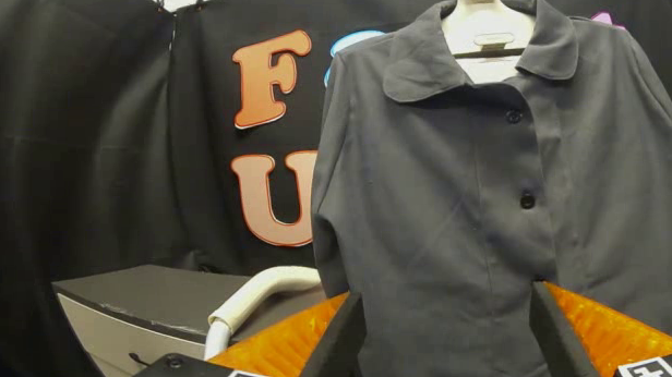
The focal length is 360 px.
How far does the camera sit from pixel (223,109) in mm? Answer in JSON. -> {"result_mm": 1250}
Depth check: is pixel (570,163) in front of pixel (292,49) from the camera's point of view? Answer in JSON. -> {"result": true}
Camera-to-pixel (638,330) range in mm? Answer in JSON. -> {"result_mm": 76}
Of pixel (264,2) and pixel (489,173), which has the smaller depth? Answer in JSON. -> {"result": "pixel (489,173)"}
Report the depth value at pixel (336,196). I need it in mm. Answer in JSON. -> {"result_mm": 358}
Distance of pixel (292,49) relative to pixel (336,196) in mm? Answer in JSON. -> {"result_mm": 1015}
